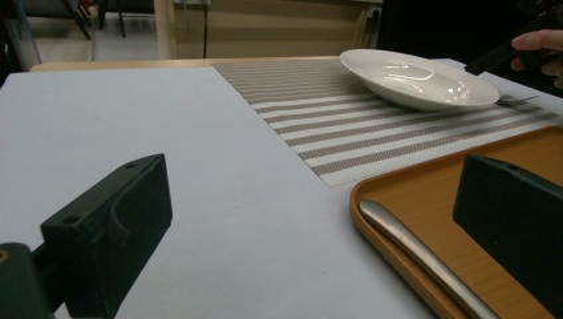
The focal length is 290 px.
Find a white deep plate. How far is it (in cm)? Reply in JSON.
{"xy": [413, 81], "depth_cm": 45.8}
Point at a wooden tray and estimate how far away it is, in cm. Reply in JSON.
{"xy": [414, 190], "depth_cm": 22.9}
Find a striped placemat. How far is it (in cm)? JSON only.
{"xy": [359, 137], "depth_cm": 29.7}
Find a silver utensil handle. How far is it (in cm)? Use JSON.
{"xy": [381, 219], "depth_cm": 18.7}
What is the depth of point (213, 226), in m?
0.177
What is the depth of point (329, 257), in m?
0.169
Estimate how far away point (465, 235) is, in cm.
19.5
